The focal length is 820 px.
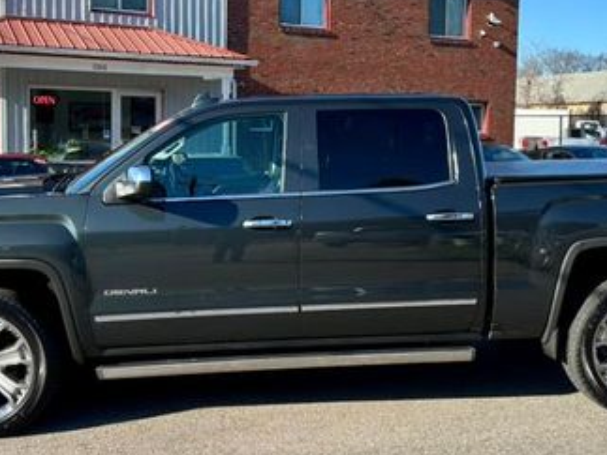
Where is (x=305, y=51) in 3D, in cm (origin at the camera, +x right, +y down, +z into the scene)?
(5, -448, 2056)

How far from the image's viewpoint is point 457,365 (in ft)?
19.1

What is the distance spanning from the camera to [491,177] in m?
4.79

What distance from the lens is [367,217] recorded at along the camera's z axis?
4.61m

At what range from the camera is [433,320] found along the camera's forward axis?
4773 mm

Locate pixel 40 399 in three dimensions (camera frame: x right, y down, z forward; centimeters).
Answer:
(-143, 93, 456)

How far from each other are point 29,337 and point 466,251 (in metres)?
2.48

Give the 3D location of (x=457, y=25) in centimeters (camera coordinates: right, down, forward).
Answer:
(440, -577, 2293)

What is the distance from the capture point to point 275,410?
4949mm

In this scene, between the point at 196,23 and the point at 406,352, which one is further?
the point at 196,23

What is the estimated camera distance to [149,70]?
1643 cm

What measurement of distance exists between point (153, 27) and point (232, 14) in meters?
2.02

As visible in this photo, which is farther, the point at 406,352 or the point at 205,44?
the point at 205,44

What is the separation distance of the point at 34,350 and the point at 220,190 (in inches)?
52.4

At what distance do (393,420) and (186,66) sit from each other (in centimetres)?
1313

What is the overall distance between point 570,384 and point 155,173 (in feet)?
9.95

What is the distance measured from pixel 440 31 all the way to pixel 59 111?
11.0 meters

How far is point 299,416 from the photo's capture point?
4.85 m

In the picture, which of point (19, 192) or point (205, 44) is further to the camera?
point (205, 44)

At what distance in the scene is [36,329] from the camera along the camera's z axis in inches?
178

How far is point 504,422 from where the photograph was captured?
4.75 m
